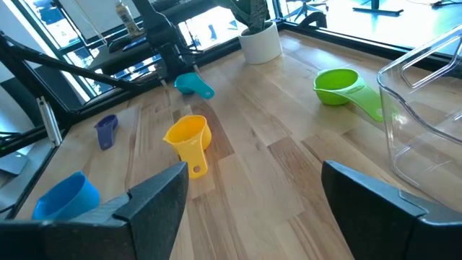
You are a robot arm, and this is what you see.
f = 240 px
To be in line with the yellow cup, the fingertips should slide 7.7 centimeters left.
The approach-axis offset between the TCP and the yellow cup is 21.0 centimeters.
